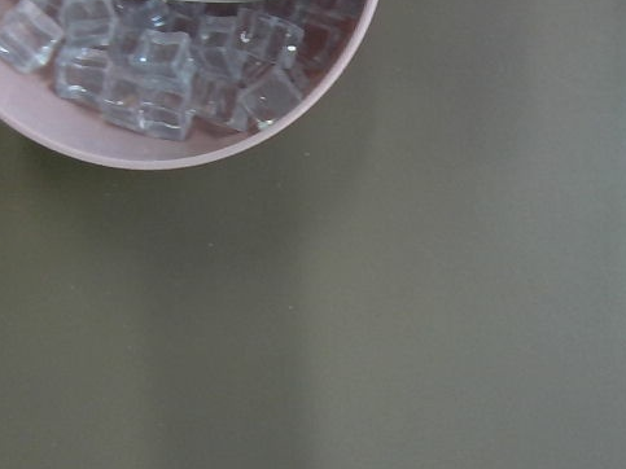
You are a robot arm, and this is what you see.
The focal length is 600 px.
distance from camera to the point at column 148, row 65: 29 centimetres
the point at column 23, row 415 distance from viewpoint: 36 centimetres
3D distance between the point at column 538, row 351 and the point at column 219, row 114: 22 centimetres
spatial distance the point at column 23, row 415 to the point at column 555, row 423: 31 centimetres
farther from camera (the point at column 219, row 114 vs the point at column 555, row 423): the point at column 555, row 423
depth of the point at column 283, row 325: 35 centimetres
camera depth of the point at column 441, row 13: 33 centimetres
